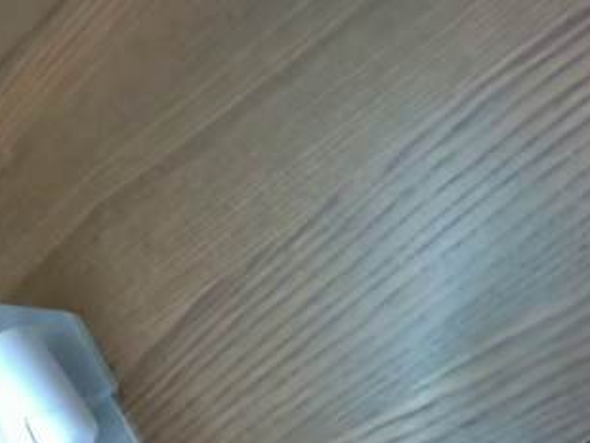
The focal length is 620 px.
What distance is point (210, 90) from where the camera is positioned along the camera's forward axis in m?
0.423

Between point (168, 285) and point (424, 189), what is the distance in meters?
0.181

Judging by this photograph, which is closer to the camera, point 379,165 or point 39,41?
point 379,165

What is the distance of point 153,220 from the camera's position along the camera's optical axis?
428 mm

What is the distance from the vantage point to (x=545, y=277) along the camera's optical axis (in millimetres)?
336

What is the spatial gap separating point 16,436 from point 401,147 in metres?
0.266

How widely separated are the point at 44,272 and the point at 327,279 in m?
0.223

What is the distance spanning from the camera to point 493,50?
358mm

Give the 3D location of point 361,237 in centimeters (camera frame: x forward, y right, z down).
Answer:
(37.4, 4.0, 1.0)

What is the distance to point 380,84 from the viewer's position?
14.95 inches

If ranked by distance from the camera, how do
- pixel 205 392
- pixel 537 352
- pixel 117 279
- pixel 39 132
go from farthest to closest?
pixel 39 132 → pixel 117 279 → pixel 205 392 → pixel 537 352

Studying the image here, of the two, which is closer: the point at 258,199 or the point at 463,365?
the point at 463,365

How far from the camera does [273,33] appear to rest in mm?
409

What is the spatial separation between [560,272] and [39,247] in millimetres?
360

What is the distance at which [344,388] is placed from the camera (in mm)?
368

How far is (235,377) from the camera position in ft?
1.294

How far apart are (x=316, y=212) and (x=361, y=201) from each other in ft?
0.097

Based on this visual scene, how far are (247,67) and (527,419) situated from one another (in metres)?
0.273

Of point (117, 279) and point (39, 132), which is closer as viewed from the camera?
point (117, 279)

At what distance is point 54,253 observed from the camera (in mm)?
457

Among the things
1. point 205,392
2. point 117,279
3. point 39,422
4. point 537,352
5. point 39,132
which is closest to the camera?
point 537,352

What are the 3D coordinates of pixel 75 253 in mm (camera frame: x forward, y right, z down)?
(450, -162, 23)

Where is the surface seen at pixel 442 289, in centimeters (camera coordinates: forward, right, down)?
(35.4, 8.3, 3.9)
